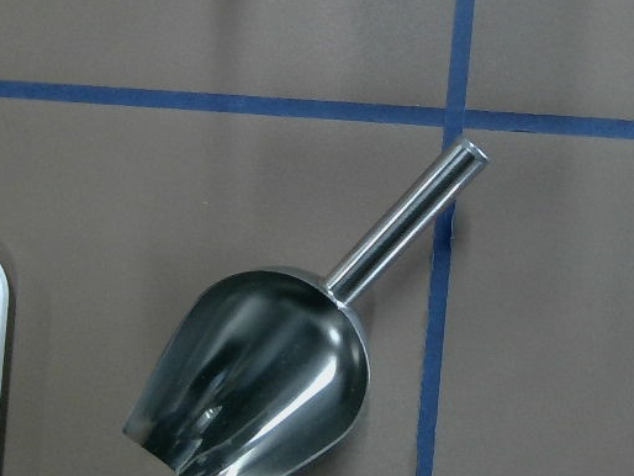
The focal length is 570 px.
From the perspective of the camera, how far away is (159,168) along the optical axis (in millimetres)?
325

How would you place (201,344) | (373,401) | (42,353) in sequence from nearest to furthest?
(201,344)
(373,401)
(42,353)

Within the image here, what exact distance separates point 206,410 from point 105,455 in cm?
8.3

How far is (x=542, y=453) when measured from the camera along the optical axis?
30.4 centimetres

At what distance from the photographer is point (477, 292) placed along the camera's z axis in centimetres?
30.6

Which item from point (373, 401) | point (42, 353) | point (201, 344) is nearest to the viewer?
point (201, 344)

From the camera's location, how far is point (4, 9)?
13.13 inches

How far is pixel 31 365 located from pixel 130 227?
0.328ft

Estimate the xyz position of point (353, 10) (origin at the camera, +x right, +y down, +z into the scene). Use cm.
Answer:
(2.0, -12.4, 30.9)

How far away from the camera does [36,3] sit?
1.086 ft

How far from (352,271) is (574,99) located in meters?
0.152

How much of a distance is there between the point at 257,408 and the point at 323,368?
0.135ft

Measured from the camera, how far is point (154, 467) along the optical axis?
33.2cm

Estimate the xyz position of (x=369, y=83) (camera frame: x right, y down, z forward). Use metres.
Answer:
(0.029, -0.085, 0.309)

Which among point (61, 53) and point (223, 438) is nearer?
point (223, 438)

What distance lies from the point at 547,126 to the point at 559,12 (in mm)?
60

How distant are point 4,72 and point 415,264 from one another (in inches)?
10.23

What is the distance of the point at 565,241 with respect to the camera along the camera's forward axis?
299mm

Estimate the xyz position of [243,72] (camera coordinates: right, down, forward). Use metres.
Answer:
(-0.041, -0.092, 0.317)

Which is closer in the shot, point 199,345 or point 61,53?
point 199,345

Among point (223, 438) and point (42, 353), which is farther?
point (42, 353)

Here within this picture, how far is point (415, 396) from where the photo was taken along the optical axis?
0.312m

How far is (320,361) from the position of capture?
28.6 centimetres
